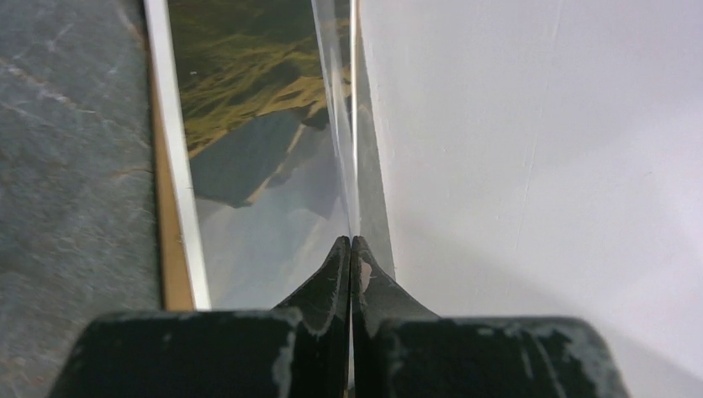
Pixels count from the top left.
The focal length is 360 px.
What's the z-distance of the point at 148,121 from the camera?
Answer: 179mm
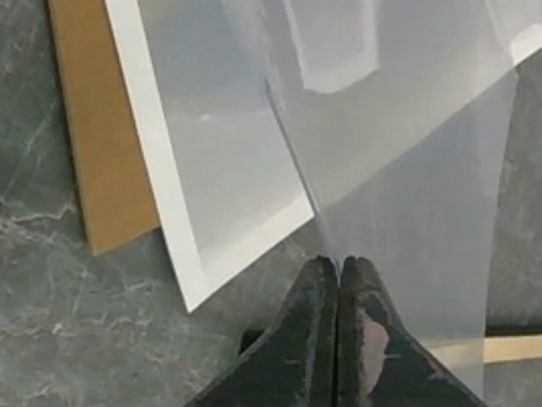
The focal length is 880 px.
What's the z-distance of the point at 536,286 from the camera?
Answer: 571mm
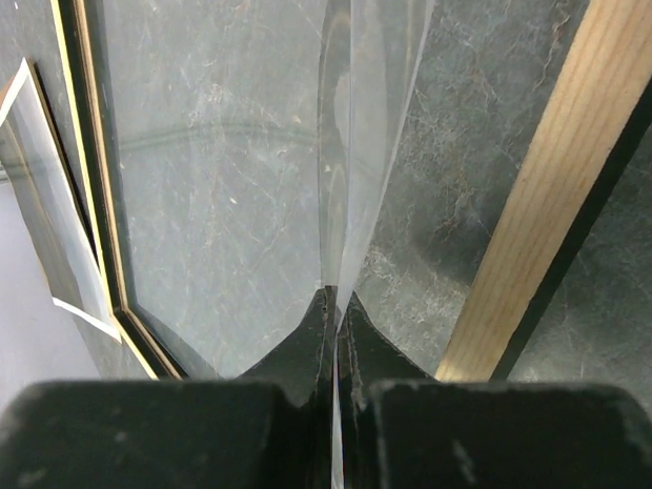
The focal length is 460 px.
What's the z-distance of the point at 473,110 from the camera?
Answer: 122mm
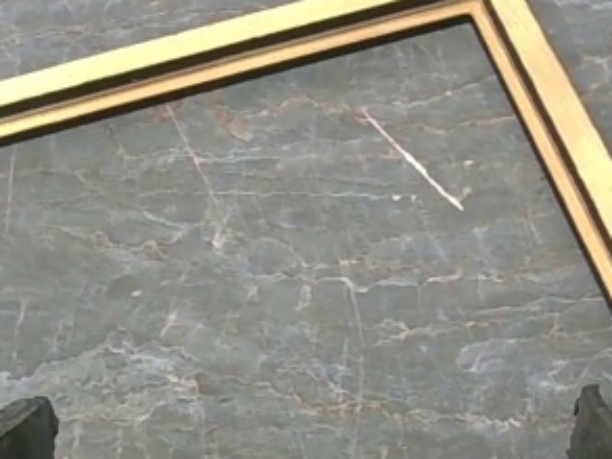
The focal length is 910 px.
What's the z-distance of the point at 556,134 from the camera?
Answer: 370mm
